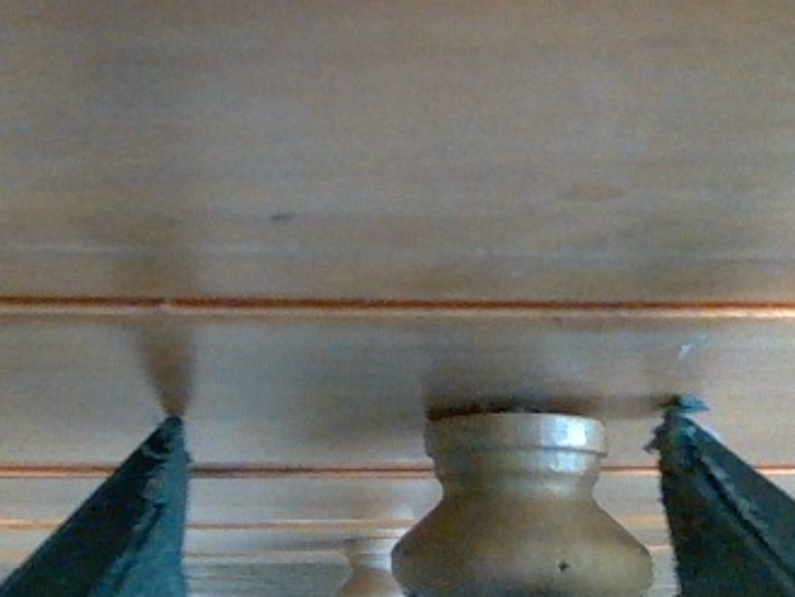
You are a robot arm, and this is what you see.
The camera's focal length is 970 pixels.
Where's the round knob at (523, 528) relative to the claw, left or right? My answer: right.
